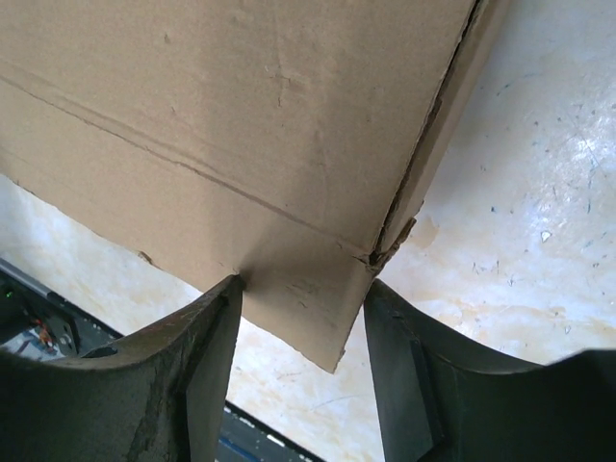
Q: distance from camera to the box at <241, 96>? (in cm)
A: 11
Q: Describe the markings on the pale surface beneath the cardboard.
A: Small dark specks and stains
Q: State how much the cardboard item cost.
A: Can't tell from the photo
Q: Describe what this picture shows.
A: A close-up shows a brown cardboard box with a flap between two black gripper fingers, above a pale, speckled surface.
Q: 20 cm: is the surface at <195, 158> farther than that from the camera? Reply YES or NO.
A: NO
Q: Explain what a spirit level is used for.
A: A spirit level is used to check whether a surface is perfectly horizontal or vertical.
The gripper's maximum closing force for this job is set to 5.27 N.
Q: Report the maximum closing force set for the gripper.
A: The maximum closing force is set to 5.27 N.
